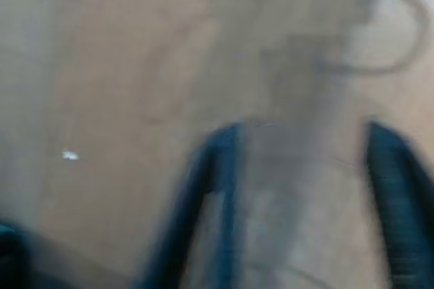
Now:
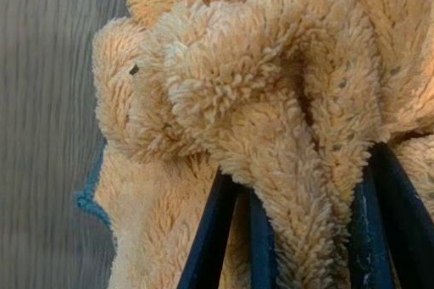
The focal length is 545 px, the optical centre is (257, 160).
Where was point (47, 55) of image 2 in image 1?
[173, 45]
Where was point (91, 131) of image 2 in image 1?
[197, 119]
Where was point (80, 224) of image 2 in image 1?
[172, 197]
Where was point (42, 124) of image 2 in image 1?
[157, 104]
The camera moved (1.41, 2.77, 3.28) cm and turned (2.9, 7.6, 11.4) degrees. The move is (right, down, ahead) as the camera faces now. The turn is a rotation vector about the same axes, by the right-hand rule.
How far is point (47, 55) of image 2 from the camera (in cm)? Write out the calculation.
Match in image 1: (173, 45)
Lens distortion: small
Corrected for the turn = (173, 45) rotated by (-2.9, -7.6, -11.4) degrees = (79, 97)
Shift in y = 97 - 55 = 42 px
Pixels from centre = 97 - 160 = -63 px
Depth = (focal length * move down - pixels from centre * move ahead) / shift = (545 * 2.77 - (-63) * 3.28) / 42 = (1509.65 - (-206.64)) / 42 = 1716.29 / 42 = 40.9 cm
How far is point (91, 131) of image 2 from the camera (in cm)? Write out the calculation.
Match in image 1: (197, 119)
Lens distortion: small
Corrected for the turn = (197, 119) rotated by (-2.9, -7.6, -11.4) degrees = (119, 166)
Shift in y = 166 - 131 = 35 px
Pixels from centre = 166 - 160 = 6 px
Depth = (focal length * move down - pixels from centre * move ahead) / shift = (545 * 2.77 - 6 * 3.28) / 35 = (1509.65 - 19.68) / 35 = 1489.97 / 35 = 42.6 cm
